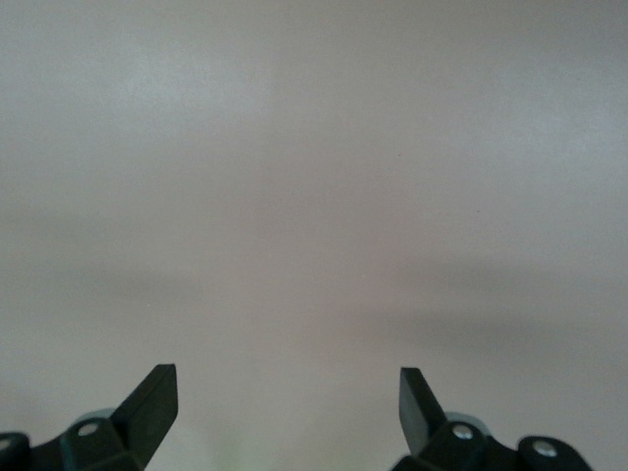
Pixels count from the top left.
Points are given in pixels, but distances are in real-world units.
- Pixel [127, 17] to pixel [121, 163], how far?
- 0.185 m
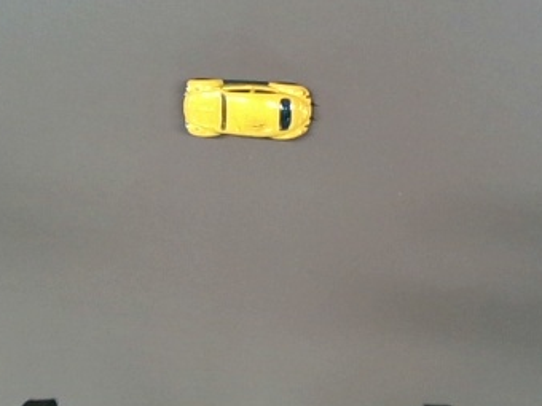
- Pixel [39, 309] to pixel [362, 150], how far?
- 0.348 m
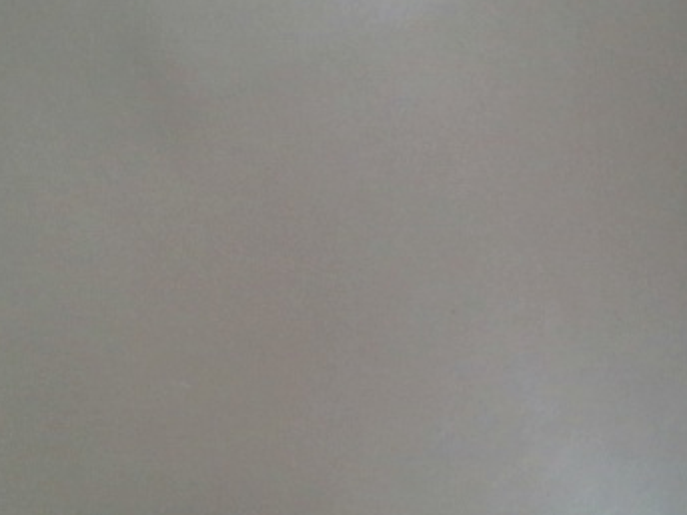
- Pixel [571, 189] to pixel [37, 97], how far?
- 0.322 m
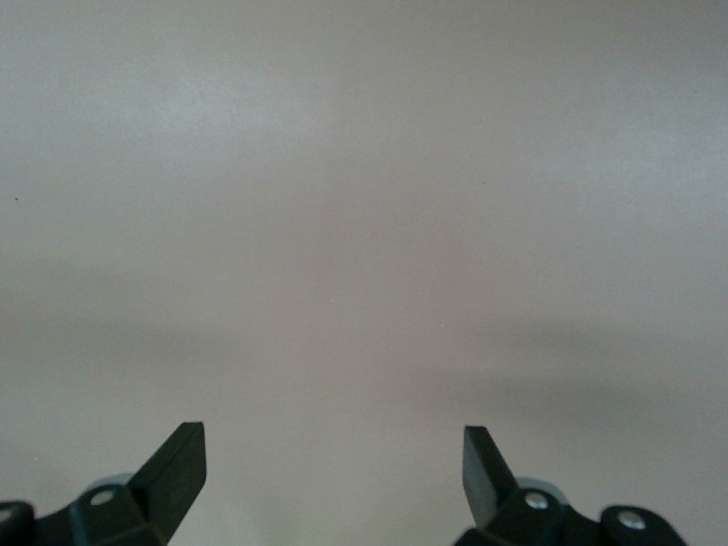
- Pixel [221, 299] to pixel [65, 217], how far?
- 0.217 m
